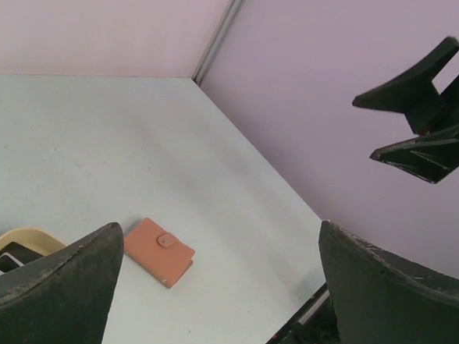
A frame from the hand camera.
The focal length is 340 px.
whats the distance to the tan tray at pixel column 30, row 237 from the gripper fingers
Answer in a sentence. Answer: From the fingertips, the distance to the tan tray comes to 39.2cm.
